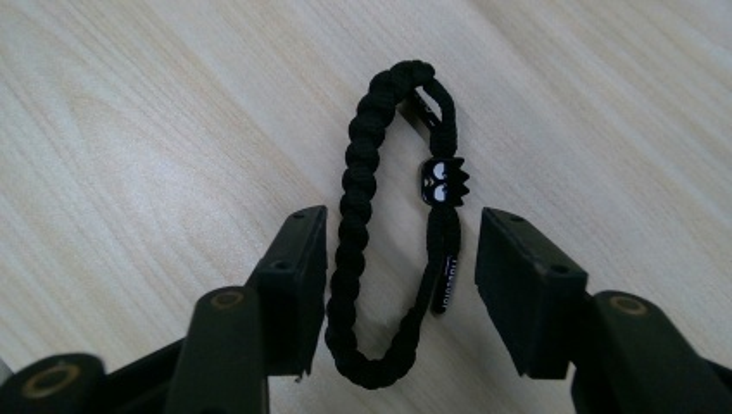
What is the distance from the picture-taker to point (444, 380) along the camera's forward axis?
4.45 inches

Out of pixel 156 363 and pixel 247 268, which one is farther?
pixel 247 268

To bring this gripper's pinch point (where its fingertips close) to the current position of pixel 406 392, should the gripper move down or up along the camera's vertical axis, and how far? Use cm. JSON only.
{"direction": "down", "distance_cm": 4.8}

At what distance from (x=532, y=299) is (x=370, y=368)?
5.1 cm

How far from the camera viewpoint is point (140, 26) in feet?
0.382

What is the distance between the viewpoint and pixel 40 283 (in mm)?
115

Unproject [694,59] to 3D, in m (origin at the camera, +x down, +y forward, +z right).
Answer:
(-0.046, 0.116, 0.103)

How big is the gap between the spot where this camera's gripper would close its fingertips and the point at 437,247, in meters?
0.013

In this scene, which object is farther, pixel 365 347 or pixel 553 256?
pixel 365 347

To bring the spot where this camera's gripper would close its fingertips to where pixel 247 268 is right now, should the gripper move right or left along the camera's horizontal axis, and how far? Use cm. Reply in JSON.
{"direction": "left", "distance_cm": 4.5}

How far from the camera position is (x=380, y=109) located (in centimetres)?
10.3

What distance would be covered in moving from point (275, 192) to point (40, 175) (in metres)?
0.074

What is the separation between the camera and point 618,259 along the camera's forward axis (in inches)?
4.49

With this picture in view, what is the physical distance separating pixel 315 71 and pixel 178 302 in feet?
0.271

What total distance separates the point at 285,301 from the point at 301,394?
0.060 metres

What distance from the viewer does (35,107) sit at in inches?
4.57

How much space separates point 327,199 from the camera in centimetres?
11.5

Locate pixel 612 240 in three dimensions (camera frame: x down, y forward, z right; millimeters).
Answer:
(10, 114, 76)

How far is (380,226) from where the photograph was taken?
0.375 ft

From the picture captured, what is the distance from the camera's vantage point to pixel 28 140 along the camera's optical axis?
4.56 inches

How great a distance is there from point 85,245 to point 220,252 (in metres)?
0.042

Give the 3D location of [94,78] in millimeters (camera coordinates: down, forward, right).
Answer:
(-41, 116, -85)

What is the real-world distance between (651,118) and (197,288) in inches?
5.89

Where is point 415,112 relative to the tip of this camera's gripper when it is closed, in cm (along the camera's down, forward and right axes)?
(-3.7, 0.2, 0.6)
